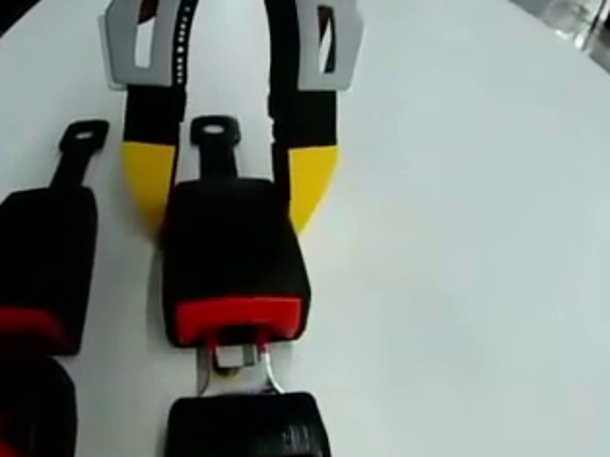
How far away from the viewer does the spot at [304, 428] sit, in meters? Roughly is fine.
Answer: 0.11
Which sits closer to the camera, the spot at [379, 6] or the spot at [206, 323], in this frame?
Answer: spot at [206, 323]
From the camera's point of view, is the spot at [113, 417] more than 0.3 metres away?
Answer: no
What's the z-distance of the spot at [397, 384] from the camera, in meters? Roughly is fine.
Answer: 0.16
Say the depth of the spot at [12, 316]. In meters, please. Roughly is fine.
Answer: 0.11
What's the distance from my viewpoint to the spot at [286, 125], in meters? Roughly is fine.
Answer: 0.17
